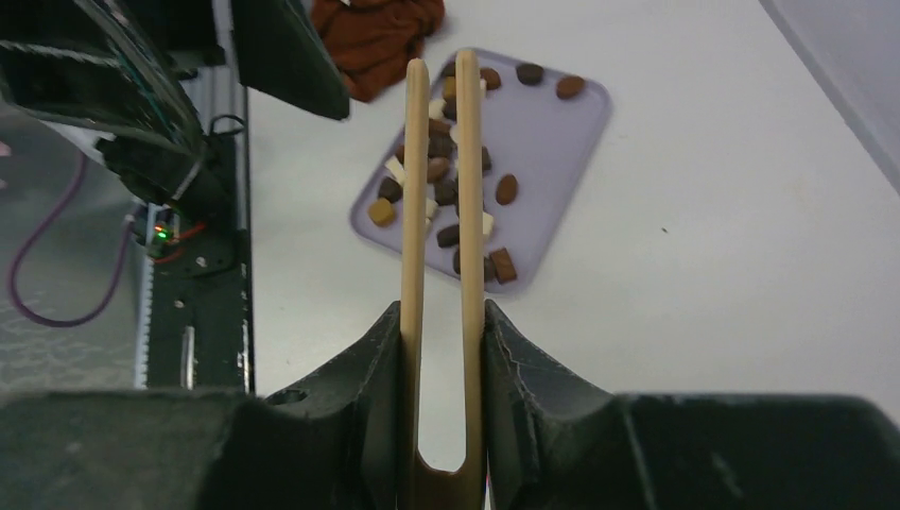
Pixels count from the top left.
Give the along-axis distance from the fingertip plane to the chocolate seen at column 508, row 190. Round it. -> Estimated 12 inches.
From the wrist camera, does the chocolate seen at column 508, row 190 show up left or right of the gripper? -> It's right for the chocolate seen at column 508, row 190.
